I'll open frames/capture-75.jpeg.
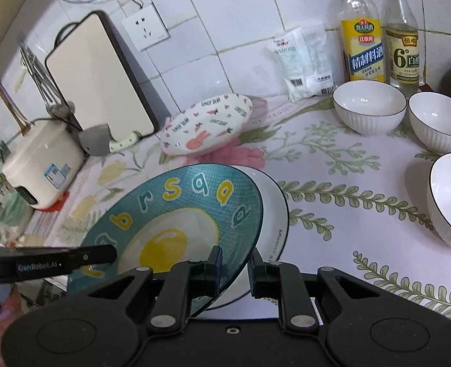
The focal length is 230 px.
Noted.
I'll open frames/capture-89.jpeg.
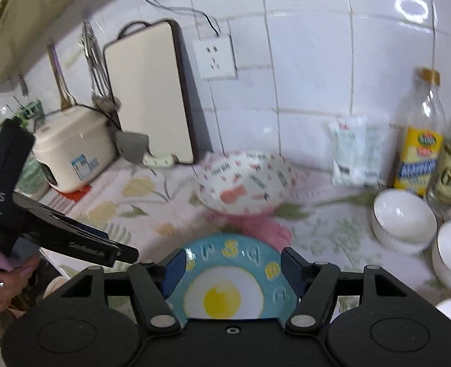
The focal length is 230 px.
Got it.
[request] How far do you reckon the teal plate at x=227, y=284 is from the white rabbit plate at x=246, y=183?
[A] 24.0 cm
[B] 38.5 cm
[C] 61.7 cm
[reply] [A] 24.0 cm
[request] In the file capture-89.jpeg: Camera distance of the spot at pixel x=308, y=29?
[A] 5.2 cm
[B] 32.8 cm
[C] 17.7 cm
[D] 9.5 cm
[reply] [B] 32.8 cm
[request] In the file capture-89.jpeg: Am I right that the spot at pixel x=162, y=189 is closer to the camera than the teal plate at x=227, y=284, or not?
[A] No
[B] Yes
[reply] [A] No
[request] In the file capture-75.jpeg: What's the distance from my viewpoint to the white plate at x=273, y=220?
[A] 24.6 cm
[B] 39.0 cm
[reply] [A] 24.6 cm
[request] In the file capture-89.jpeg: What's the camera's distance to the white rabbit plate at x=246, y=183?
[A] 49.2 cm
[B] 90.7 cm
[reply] [A] 49.2 cm
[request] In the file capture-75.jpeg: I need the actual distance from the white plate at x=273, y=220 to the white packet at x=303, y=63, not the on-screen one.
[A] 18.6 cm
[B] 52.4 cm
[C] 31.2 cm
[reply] [C] 31.2 cm
